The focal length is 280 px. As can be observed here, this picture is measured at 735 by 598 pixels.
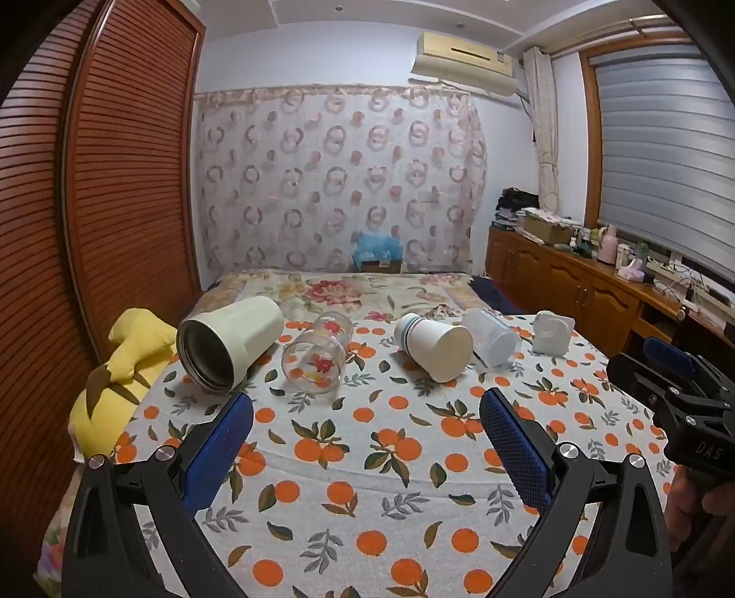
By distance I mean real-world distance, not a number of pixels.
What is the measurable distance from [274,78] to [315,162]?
84.3cm

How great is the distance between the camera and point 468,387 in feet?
1.025

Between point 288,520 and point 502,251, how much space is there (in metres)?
2.345

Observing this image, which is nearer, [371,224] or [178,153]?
[178,153]

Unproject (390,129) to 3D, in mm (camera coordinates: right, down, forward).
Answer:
(179, -1403, 1832)

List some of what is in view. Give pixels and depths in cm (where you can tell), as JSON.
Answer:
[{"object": "white paper cup", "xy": [436, 347], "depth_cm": 29.6}, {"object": "clear flowered glass", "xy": [317, 352]}, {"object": "white square cup", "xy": [552, 332], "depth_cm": 36.4}, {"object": "cream steel-lined tumbler", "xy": [230, 343], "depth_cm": 26.0}, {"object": "yellow plush toy", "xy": [119, 372]}, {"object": "slatted wooden wardrobe", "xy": [115, 184]}]

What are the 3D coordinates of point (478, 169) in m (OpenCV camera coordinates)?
(0.917, -1.181, 1.978)

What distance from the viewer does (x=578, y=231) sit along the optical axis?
4.977 ft

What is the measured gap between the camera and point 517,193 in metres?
1.894

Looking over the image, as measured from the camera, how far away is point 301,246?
2135 mm

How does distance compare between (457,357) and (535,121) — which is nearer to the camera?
(457,357)

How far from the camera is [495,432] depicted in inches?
3.58

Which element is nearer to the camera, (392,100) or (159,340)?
(159,340)

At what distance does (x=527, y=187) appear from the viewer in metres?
2.072

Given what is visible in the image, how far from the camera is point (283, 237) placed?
82.16 inches

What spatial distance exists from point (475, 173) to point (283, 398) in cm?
232.2

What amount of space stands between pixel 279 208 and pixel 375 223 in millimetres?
754

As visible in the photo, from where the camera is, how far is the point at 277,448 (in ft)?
0.744
